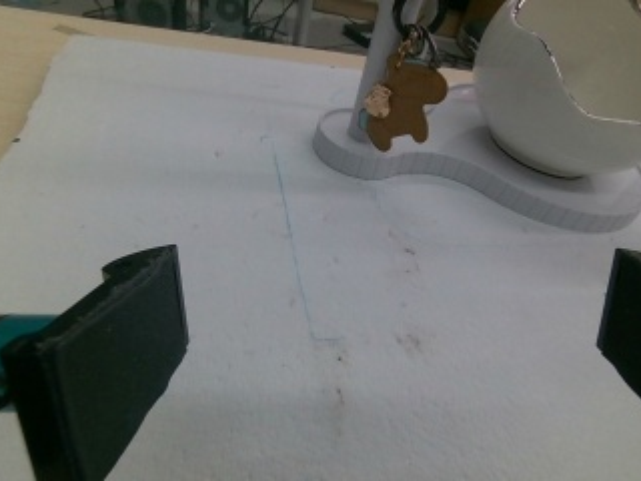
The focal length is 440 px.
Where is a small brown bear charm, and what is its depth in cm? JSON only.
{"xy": [415, 87], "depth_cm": 22.6}
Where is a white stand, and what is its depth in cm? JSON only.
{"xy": [593, 203], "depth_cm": 28.1}
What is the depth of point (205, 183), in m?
0.229
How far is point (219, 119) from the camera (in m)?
0.274
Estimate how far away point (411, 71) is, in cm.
22.2
